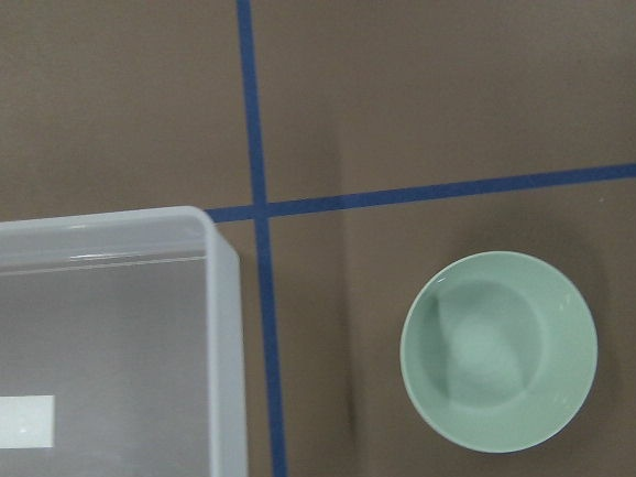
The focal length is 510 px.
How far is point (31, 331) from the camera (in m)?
0.347
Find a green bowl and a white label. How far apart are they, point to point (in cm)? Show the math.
Green bowl: pixel (500, 333), depth ≈ 35.3 cm
White label: pixel (25, 415), depth ≈ 34.4 cm
Gap in the image plane ≈ 32.7 cm
Depth gap = 35.3 − 34.4 = 0.9 cm
Distance = √(gap in the image plane² + depth gap²) = √(32.7² + 0.9²) = 32.7 cm
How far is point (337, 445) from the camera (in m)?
0.348
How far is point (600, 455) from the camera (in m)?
0.351
